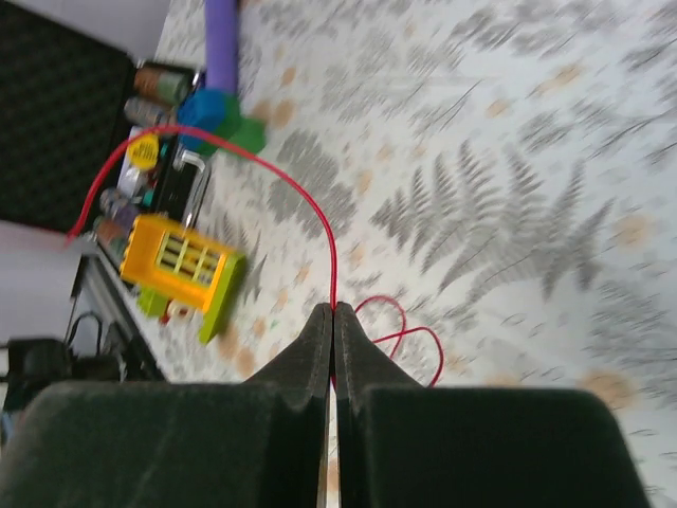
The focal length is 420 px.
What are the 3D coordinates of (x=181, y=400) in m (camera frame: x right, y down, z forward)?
(-0.013, 0.011, 0.033)

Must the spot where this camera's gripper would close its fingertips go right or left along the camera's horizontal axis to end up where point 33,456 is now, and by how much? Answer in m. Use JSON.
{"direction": "left", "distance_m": 0.021}

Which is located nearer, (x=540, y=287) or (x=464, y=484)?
(x=464, y=484)

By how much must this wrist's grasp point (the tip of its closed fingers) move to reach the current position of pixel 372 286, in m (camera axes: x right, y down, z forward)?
(0.027, 0.001, 0.162)

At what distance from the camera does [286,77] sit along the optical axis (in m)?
0.420

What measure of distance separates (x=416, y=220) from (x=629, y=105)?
135 mm

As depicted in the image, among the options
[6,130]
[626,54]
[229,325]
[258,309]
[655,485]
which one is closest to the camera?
[655,485]

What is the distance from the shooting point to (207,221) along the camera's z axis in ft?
1.619

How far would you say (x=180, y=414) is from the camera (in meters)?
0.033

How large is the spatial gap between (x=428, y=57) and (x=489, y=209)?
12.7cm

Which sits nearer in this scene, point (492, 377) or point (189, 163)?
point (492, 377)

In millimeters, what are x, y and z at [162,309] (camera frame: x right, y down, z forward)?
(-202, 58, 475)

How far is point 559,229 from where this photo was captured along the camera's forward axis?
22.7 cm

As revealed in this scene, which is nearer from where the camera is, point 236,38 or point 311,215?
point 311,215

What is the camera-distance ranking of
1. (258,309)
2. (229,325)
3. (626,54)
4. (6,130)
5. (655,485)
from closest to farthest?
(655,485)
(626,54)
(258,309)
(229,325)
(6,130)

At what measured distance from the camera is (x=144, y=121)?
1.824 ft

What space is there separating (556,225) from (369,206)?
0.137 metres

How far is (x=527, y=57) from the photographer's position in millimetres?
251

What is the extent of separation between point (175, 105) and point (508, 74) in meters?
0.400

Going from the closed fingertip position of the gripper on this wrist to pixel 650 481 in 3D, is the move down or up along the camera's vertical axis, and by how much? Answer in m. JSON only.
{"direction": "down", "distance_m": 0.082}

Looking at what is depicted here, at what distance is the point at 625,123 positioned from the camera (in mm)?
211

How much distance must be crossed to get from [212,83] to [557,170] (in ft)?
1.256

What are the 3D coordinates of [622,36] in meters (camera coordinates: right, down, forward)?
(0.150, -0.117, 0.217)

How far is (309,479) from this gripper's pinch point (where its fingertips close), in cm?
9.2

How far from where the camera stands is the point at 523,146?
0.246m

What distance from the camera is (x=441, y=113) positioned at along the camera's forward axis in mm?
288

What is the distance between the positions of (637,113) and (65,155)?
0.710 meters
